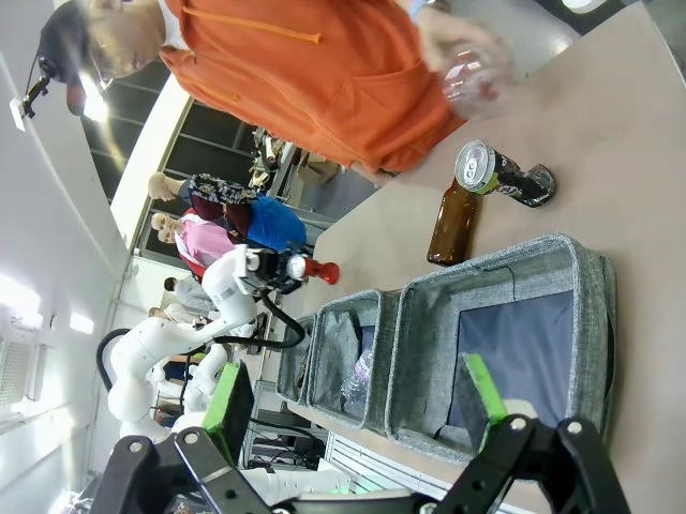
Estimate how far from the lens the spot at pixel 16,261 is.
The camera is 204.6 centimeters from the spot at pixel 16,261.
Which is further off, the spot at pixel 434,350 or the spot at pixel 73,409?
The spot at pixel 73,409, by depth.
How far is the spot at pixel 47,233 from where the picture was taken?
251.8 centimeters.
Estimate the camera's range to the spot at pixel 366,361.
It's about 71.5 centimeters away.
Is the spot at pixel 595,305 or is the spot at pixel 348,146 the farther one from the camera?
The spot at pixel 348,146 is the more distant one.
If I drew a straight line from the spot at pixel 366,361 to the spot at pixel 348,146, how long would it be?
approx 42.7 centimeters
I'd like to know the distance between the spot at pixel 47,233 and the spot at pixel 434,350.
Close to 324.2 centimeters.
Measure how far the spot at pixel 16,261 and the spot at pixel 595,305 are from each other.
Just about 307.3 centimeters.
